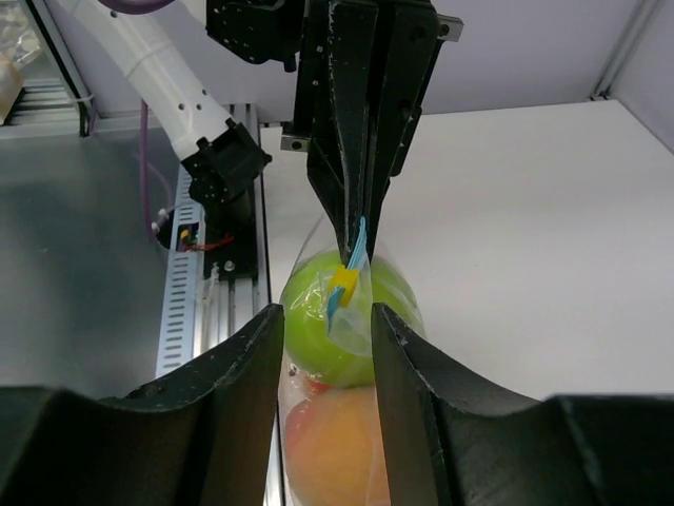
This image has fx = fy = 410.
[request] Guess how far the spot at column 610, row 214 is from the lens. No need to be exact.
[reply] It's 62 centimetres away.
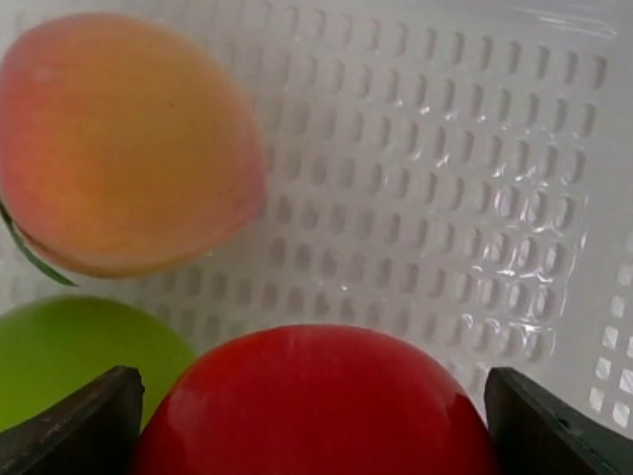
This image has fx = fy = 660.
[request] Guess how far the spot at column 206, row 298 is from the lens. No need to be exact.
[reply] It's 24 centimetres away.
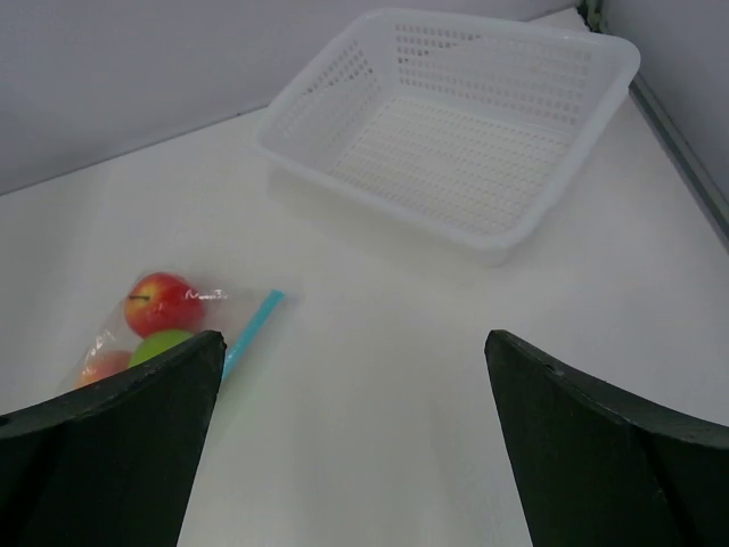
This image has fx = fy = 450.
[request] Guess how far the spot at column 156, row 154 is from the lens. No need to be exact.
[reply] It's 75 centimetres away.
